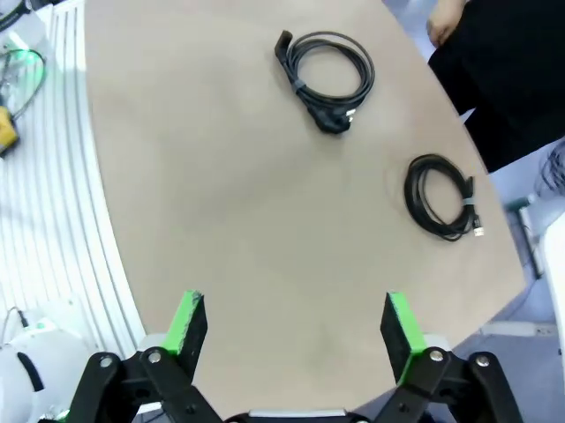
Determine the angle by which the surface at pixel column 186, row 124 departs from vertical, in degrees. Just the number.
90
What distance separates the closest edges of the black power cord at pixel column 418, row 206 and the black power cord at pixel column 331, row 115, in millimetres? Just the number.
109
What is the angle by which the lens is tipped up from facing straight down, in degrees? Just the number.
16
